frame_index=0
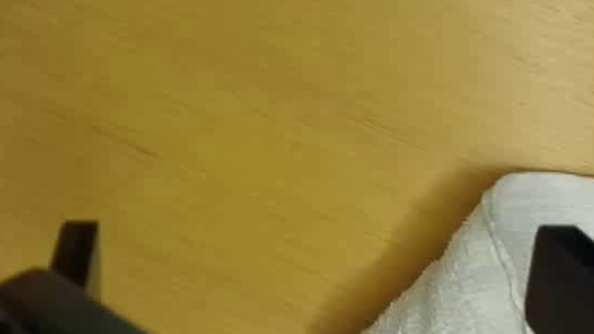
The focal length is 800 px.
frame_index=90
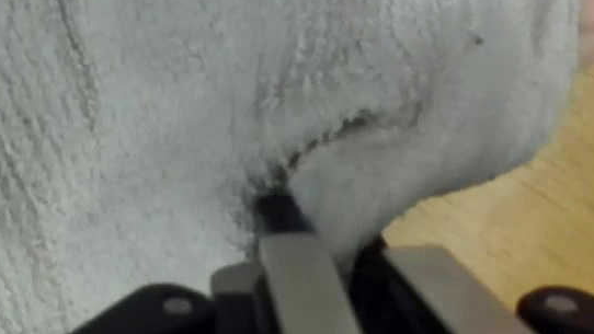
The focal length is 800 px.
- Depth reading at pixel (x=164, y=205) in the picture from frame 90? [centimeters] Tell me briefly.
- Around 16.3 centimetres.
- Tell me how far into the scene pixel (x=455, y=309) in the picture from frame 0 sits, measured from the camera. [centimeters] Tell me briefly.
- About 44.4 centimetres from the camera.
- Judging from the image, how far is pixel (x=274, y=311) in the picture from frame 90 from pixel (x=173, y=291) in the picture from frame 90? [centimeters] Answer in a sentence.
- It comes to 1.6 centimetres.
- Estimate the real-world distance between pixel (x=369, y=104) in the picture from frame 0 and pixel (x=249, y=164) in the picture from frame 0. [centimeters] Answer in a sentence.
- They're about 7.5 centimetres apart.
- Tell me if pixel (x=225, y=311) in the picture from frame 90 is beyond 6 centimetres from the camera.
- Yes
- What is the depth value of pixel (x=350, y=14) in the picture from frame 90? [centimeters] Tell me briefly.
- 14.6 centimetres from the camera.
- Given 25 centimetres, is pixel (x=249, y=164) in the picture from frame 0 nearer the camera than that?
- No
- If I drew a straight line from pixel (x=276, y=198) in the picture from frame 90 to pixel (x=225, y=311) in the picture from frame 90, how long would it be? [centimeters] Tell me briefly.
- Roughly 3.6 centimetres in a straight line.
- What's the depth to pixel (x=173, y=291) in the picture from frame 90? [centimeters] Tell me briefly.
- About 11.9 centimetres.
